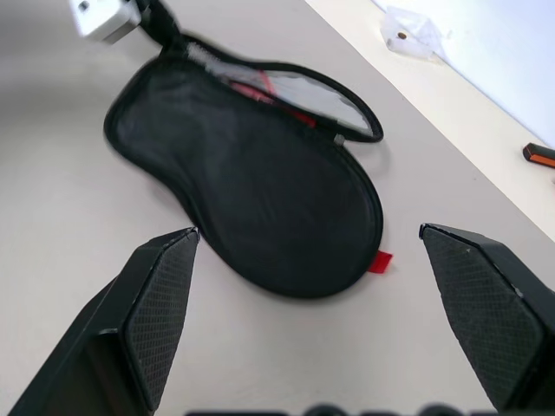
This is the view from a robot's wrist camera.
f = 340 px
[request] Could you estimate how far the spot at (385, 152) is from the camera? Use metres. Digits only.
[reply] 0.399
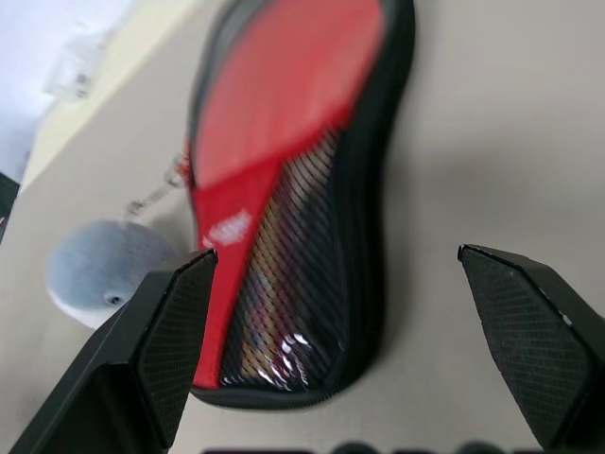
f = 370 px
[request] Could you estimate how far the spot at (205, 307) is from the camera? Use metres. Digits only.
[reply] 0.095
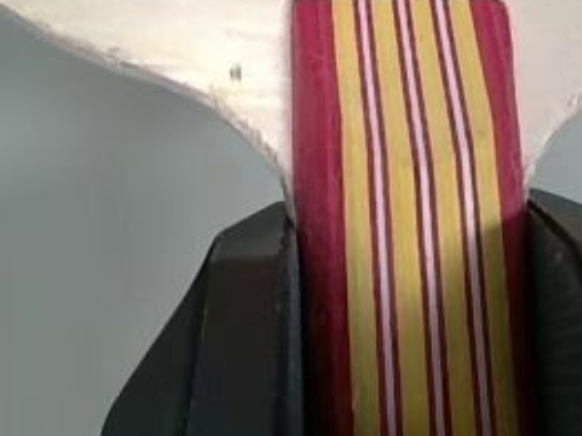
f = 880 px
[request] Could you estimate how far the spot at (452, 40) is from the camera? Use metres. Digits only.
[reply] 0.094
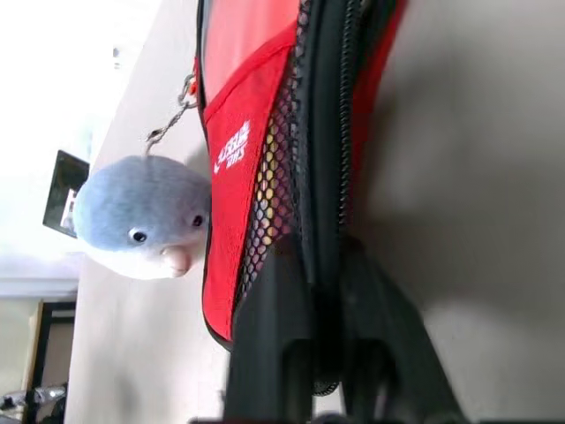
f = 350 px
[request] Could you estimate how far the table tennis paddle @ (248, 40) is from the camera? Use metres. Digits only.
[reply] 0.154
